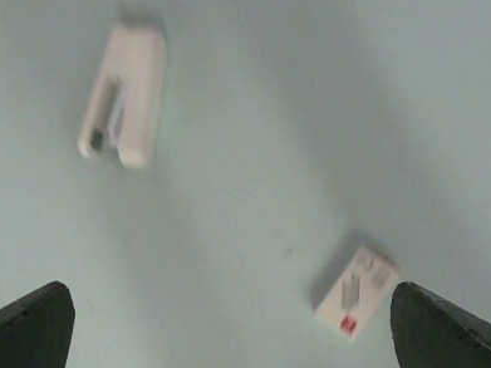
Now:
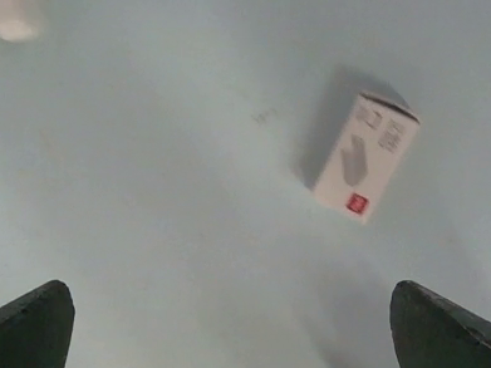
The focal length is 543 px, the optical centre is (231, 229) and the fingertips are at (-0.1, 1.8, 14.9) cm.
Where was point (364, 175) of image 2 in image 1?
[356, 302]
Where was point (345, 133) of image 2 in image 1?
[347, 271]
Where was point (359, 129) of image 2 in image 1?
[357, 270]
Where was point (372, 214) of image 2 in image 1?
[358, 334]
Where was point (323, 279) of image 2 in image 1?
out of view
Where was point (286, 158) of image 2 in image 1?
[301, 285]
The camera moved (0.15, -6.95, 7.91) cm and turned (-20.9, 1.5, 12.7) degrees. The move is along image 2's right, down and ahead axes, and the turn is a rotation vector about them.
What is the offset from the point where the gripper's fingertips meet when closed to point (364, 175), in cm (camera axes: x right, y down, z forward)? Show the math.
In image 1: (356, 302)
Lens distortion: small
Without the rotation = (356, 302) rotated by (20.9, -1.5, -12.7) degrees = (335, 74)
Parallax in y = 74 - 175 = -101 px
Pixels from centre = 74 - 229 = -155 px
Depth = (focal length * move down - pixels from centre * move ahead) / parallax = (543 * (-6.95) - (-155) * 7.91) / (-101) = (-3773.85 - (-1226.05)) / (-101) = -2547.8 / (-101) = 25.2 cm
Right of the camera = (x - centre x) * depth / focal length = (364 - 231) * 25.2 / 543 = 6.2 cm
Down from the camera = (y - centre y) * depth / focal length = (175 - 229) * 25.2 / 543 = -2.5 cm
From the fingertips = (right, down, depth) - fingertips = (6.2, -2.5, 25.2) - (-0.1, 1.8, 14.9) = (6.3, -4.3, 10.3) cm
Would the fingertips close on that exact spot? no
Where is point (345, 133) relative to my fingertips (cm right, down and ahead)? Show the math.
In image 1: (347, 271)
Lens distortion: small
Without the rotation = (347, 271) rotated by (20.9, -1.5, -12.7) degrees = (321, 44)
Parallax in y = 44 - 133 = -89 px
Pixels from centre = 44 - 229 = -185 px
Depth = (focal length * move down - pixels from centre * move ahead) / parallax = (543 * (-6.95) - (-185) * 7.91) / (-89) = (-3773.85 - (-1463.35)) / (-89) = -2310.5 / (-89) = 26.0 cm
Right of the camera = (x - centre x) * depth / focal length = (345 - 231) * 26.0 / 543 = 5.5 cm
Down from the camera = (y - centre y) * depth / focal length = (133 - 229) * 26.0 / 543 = -4.6 cm
From the fingertips = (right, down, depth) - fingertips = (5.5, -4.6, 26.0) - (-0.1, 1.8, 14.9) = (5.6, -6.4, 11.1) cm
Would the fingertips close on that exact spot? no
